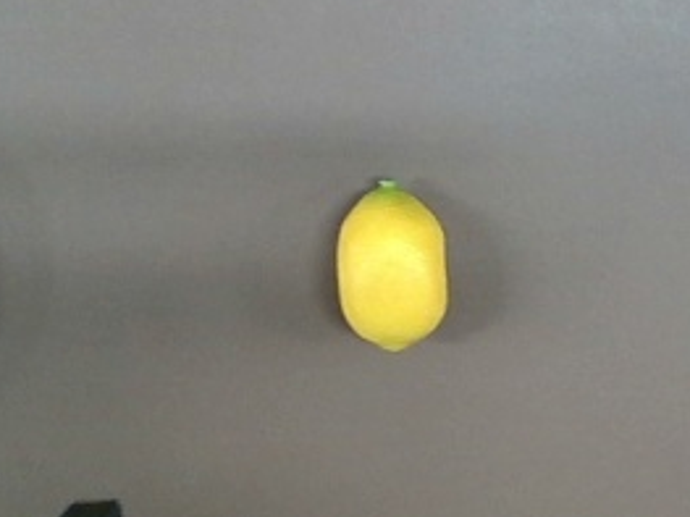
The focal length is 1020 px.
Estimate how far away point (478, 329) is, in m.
0.595
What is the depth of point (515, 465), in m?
0.604
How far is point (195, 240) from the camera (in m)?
0.588
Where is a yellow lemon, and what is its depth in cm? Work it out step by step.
Position in the image: (392, 242)
Edges: (386, 181), (396, 349)
Size in the image = sqrt((396 - 386)^2 + (349 - 181)^2) = 168 px
Actual size: about 9.1 cm
Depth = focal length * actual size / size in the image = 1020 * 9.1 / 168 = 55.2 cm
